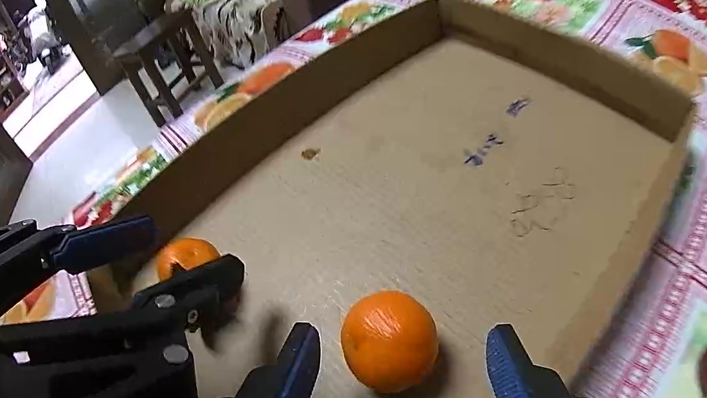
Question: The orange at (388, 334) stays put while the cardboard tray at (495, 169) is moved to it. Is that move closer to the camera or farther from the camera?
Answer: closer

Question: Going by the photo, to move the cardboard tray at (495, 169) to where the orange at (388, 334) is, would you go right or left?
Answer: left

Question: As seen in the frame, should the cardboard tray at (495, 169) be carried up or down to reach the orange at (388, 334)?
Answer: down

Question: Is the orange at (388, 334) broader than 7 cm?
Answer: No.

